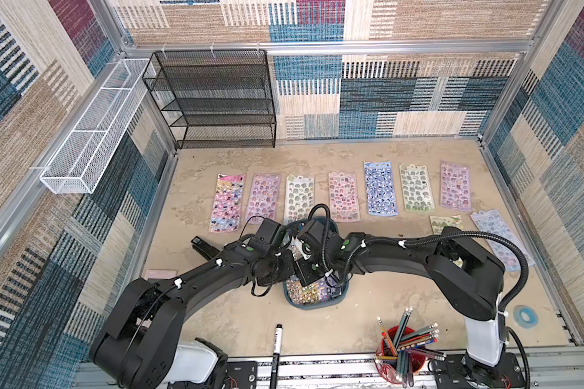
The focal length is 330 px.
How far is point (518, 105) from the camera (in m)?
1.070
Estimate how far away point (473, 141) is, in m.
1.240
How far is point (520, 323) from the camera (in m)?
0.819
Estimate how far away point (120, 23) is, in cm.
90.2
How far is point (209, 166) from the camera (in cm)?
116.5
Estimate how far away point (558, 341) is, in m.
0.803
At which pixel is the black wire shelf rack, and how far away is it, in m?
(204, 98), 1.121 m
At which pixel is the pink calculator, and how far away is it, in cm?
(149, 273), 90.0 cm
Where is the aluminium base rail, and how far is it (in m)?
(355, 382), 0.747 m
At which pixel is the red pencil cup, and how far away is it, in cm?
(401, 353), 72.5 cm
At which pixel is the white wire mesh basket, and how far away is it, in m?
(82, 158), 0.728 m
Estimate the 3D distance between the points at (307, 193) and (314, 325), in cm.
40.6
